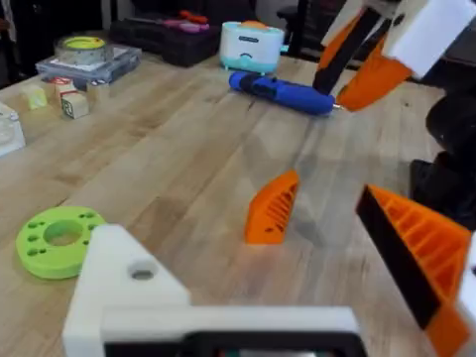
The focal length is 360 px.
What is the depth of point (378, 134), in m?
0.620
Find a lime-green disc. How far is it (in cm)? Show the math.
Location: (56, 233)
Endpoints: (36, 276), (73, 206)
Apparent size = √((73 − 36)² + (276 − 206)²) = 79 px
Actual size ≈ 8.4 cm
Depth = focal length × actual size ÷ apparent size = 360 × 8.4 ÷ 79 = 38.3 cm
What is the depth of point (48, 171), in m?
0.476
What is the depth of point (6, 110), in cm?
49.5
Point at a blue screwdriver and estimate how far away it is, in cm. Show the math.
Location: (296, 95)
Endpoints: (231, 74), (333, 108)
Apparent size = √((333 − 231)² + (108 − 74)²) = 108 px
Actual size ≈ 20.3 cm
Depth = focal length × actual size ÷ apparent size = 360 × 20.3 ÷ 108 = 67.7 cm
